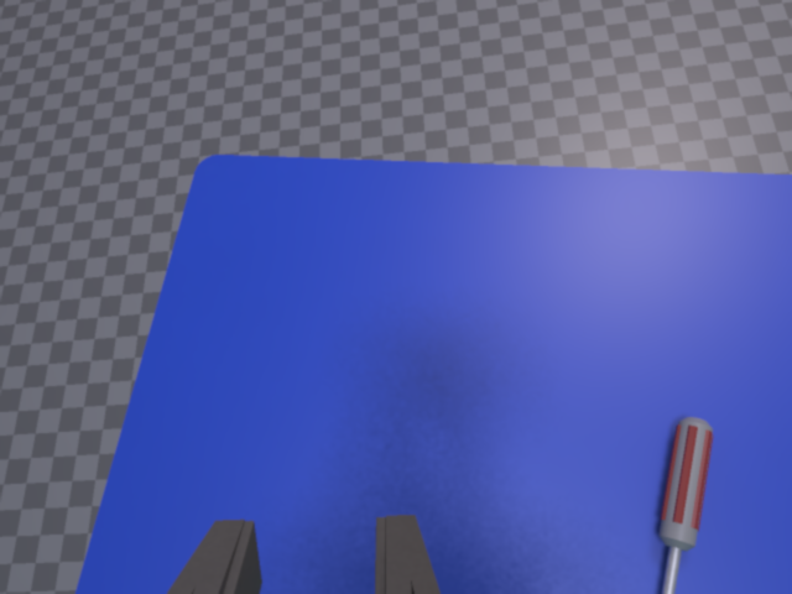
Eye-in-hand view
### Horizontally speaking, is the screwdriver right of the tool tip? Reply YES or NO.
YES.

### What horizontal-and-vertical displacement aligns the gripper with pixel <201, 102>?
Left by 11.7 cm, up by 2.7 cm.

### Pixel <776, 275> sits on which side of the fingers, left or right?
Right.

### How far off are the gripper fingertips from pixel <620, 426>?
25.9 cm.

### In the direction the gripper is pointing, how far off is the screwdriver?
16.0 cm.

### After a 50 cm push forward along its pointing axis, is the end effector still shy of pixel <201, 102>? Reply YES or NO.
NO.

